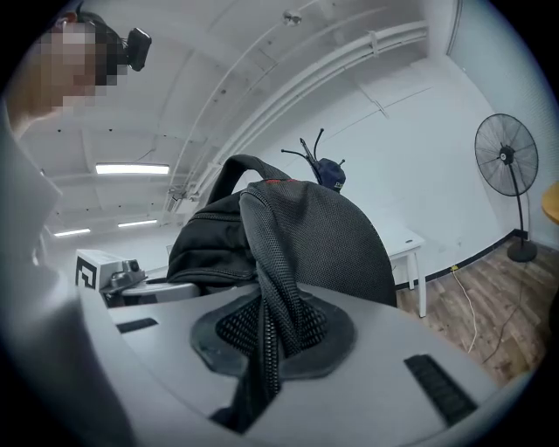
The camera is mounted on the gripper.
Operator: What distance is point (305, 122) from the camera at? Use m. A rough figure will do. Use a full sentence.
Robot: From where the picture was taken, point (305, 122) is about 1.63 m away.
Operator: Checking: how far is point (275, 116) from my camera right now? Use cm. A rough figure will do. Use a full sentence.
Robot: From the lens, point (275, 116) is about 150 cm away.
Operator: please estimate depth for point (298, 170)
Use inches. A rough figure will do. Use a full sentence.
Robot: The camera is separated from point (298, 170) by 71 in.
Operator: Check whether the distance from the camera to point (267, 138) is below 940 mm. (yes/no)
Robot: no
